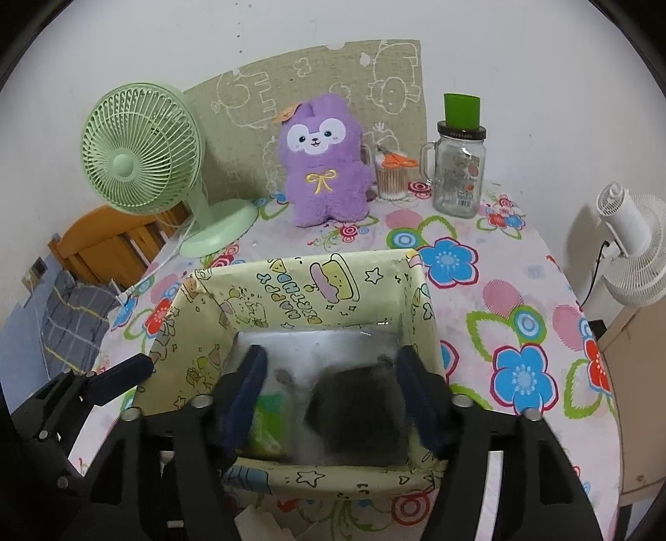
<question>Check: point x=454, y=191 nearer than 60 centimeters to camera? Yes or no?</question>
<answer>yes</answer>
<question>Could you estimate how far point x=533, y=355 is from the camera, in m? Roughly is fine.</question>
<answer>0.19</answer>
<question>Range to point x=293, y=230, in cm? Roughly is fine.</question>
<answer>40</answer>
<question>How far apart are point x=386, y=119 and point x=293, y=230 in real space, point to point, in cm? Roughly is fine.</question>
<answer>26</answer>
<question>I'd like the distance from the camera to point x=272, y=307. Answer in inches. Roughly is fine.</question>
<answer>9</answer>
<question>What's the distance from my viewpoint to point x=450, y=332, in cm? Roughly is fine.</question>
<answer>23</answer>
